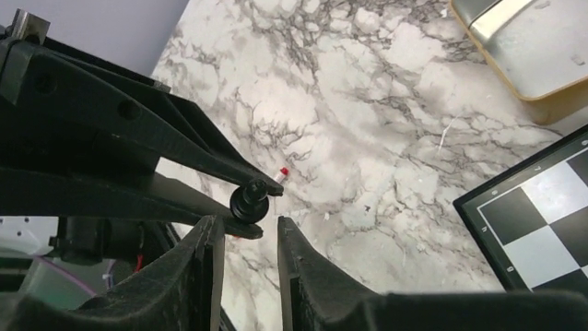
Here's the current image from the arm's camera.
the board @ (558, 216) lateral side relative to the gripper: right
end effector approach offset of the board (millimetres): 66
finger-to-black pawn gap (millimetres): 41
